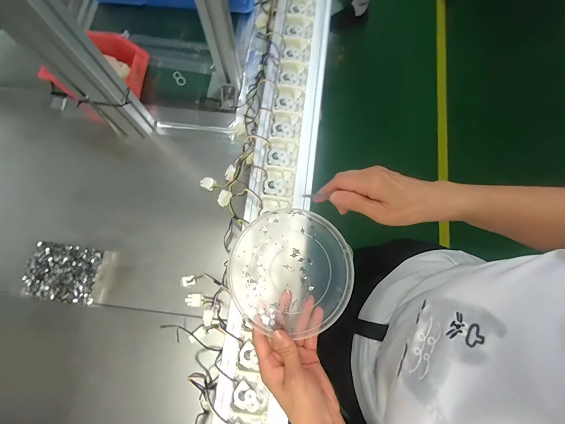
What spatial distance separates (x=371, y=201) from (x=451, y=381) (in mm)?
180

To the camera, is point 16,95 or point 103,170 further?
point 103,170

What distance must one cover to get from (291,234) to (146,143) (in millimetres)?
489

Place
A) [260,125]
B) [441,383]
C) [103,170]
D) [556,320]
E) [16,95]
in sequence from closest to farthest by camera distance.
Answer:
[556,320] → [441,383] → [260,125] → [16,95] → [103,170]

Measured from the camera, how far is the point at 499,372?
0.614 ft

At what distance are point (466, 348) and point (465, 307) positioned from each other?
1.24 inches

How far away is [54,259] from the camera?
1.836 feet

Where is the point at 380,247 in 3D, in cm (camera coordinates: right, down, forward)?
(20.1, 7.3, 58.1)

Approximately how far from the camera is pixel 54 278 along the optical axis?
0.55m

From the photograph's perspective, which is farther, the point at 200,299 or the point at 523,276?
the point at 200,299

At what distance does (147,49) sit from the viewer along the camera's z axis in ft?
2.30

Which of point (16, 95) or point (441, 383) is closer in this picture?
point (441, 383)

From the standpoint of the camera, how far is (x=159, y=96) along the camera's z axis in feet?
2.22

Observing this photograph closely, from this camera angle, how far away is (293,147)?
481 millimetres

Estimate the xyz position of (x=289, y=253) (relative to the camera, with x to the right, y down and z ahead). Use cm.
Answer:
(0.9, 5.3, 36.7)

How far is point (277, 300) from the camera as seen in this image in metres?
0.35

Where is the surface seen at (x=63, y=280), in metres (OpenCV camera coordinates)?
(-0.424, 0.132, 0.550)

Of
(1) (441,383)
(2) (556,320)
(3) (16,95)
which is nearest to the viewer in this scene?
(2) (556,320)

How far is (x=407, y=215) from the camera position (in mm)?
316

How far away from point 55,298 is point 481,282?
68.1cm

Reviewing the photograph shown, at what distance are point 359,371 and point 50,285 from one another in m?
0.59

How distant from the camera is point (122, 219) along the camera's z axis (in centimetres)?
94.0

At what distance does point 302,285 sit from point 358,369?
19.4 centimetres
